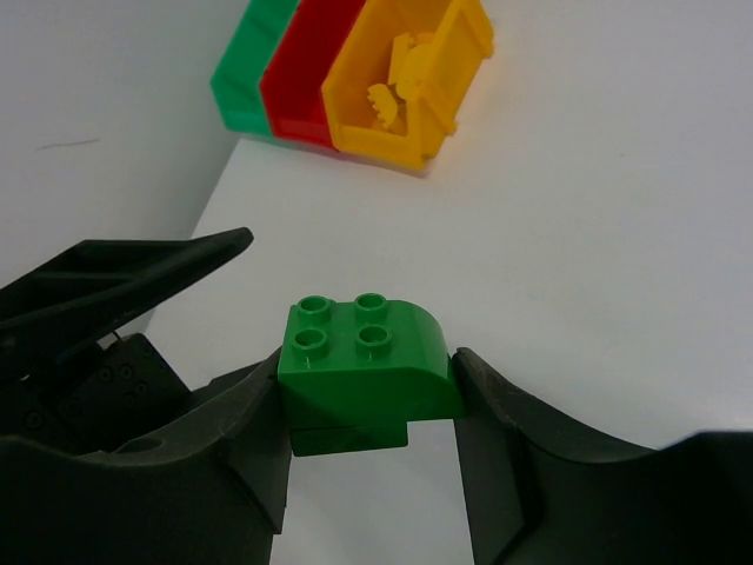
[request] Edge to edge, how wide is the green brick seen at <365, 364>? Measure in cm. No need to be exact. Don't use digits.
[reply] Five centimetres
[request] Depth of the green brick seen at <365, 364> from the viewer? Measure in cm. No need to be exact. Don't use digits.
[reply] Eleven centimetres
